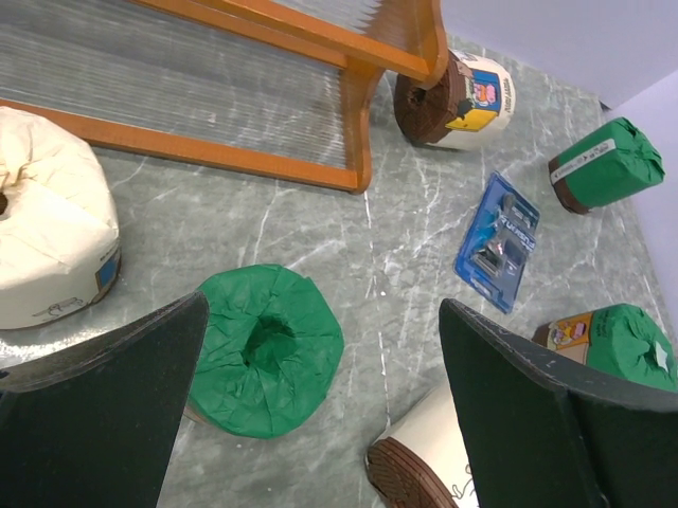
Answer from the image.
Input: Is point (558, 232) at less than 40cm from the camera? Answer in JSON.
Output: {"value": false}
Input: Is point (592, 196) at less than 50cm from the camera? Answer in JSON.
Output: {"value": false}
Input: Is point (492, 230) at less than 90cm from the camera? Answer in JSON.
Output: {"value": true}
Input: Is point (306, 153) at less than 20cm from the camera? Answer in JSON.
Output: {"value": false}
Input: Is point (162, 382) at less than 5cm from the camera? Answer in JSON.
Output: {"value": false}
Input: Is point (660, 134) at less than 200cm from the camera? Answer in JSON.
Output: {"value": true}
